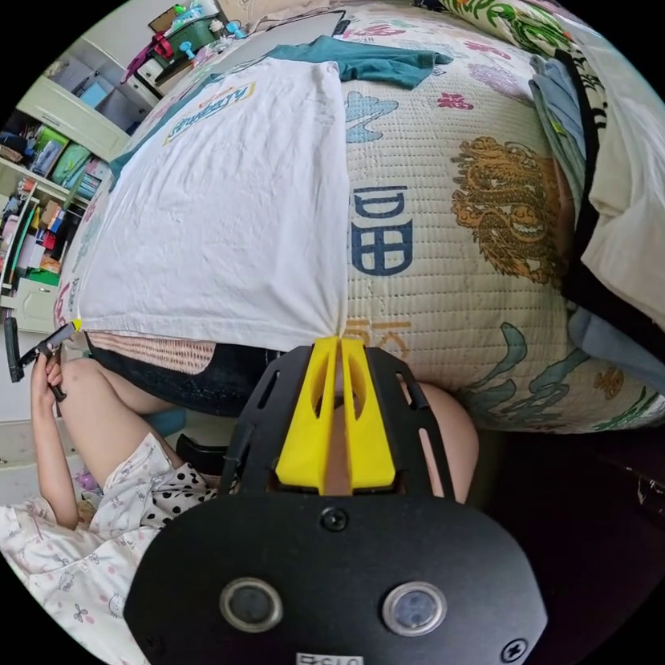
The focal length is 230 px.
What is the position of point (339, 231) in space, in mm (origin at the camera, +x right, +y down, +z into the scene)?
(9, -130, 275)

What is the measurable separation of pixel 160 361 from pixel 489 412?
22.10 inches

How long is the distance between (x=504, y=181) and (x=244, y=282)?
40.8 cm

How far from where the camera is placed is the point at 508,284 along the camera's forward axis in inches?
8.90

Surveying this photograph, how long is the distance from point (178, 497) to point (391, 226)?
746 mm

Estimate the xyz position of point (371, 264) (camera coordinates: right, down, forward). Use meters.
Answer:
(0.048, -0.084, 0.269)

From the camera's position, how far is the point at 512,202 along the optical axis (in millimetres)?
229

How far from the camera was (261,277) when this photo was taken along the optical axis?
0.930 feet

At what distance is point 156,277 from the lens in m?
0.34

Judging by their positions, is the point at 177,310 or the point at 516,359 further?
the point at 177,310

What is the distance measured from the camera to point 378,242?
0.882 feet

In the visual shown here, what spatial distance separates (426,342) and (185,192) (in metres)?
0.51

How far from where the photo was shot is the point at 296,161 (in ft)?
0.96

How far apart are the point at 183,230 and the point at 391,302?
378mm

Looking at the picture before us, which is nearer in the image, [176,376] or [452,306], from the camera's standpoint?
[452,306]

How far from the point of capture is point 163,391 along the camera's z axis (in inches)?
14.15

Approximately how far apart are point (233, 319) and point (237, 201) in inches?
7.53

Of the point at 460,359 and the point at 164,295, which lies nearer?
the point at 460,359

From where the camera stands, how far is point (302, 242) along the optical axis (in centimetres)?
27.9

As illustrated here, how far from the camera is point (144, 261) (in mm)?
360

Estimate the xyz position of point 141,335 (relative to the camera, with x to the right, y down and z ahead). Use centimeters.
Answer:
(-38.1, 0.0, 35.7)
